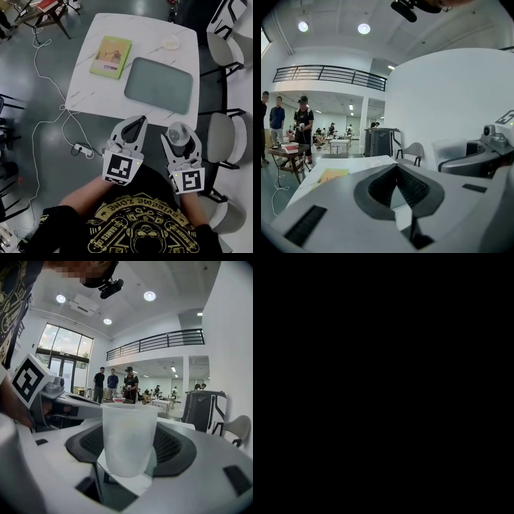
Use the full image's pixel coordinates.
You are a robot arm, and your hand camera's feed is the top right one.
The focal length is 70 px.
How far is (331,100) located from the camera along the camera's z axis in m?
3.473

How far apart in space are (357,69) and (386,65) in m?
2.095

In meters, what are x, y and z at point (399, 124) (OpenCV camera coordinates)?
(0.349, -0.050, 2.124)

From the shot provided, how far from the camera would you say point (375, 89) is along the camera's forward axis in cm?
313.4

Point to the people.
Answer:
[276, 125]

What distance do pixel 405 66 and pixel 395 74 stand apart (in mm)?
641

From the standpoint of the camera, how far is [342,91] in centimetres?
260.1

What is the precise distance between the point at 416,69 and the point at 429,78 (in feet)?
2.121

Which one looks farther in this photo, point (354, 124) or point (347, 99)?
point (354, 124)

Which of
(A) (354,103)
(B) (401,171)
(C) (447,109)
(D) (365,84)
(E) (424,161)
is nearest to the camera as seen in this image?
(B) (401,171)

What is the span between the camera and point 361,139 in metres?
2.955

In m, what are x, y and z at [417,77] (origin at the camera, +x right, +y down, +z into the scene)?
(0.755, -1.286, 1.601)

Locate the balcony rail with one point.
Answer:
(330, 76)

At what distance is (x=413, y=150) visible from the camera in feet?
4.612

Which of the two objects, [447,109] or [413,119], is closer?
[447,109]

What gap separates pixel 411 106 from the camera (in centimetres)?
174.3

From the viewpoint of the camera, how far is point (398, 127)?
2.167 meters

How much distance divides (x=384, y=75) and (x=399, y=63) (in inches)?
50.22

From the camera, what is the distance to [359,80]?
3.008m
